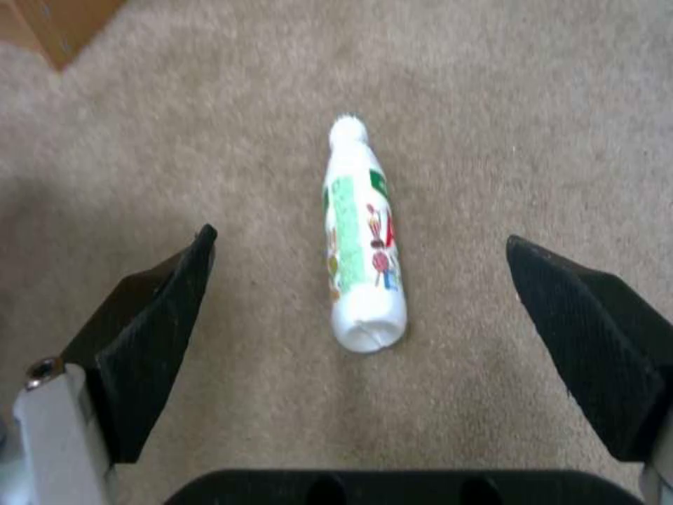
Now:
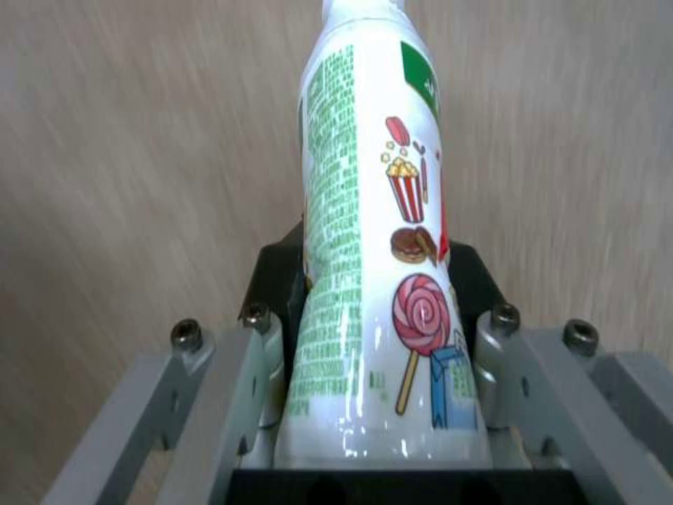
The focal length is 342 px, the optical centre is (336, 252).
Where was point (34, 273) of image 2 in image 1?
[175, 249]
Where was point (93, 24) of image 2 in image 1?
[160, 87]
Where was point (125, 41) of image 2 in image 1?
[183, 93]
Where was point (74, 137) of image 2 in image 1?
[170, 166]
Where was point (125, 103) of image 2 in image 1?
[194, 135]
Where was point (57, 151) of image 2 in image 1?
[162, 178]
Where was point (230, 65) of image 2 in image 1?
[254, 90]
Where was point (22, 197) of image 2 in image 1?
[153, 210]
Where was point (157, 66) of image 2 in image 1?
[207, 105]
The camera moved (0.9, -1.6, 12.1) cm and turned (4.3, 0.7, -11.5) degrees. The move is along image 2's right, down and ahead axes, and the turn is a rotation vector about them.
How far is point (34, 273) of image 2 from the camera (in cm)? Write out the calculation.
In image 1: (175, 249)
Lens distortion: small
With the camera's turn undone = (175, 249) rotated by (-4.3, -0.7, 11.5) degrees = (171, 242)
Shift in x = 171 - 34 = 137 px
Pixels from centre = 171 - 336 = -165 px
Depth = (focal length * move right - pixels from centre * move ahead) / shift = (342 * 0.9 - (-165) * 12.1) / 137 = (307.8 - (-1996.5)) / 137 = 2304.3 / 137 = 16.8 cm
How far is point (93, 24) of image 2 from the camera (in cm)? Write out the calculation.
In image 1: (160, 87)
Lens distortion: small, but non-square pixels can throw off triangulation
Depth ≈ 23.3 cm
